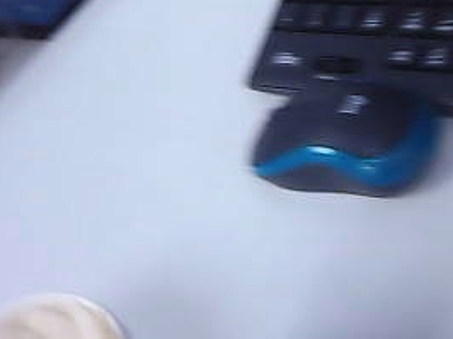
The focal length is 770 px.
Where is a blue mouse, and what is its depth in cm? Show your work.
Pixel: (344, 137)
Edge pixels: (342, 191), (350, 82)
Size in the image = √((350 - 342)² + (191 - 82)²) = 109 px
True size ≈ 5.1 cm
Depth = focal length × true size / size in the image = 770 × 5.1 / 109 = 36.0 cm
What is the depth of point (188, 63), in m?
0.495
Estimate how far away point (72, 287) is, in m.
0.385
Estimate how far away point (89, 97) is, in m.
0.504
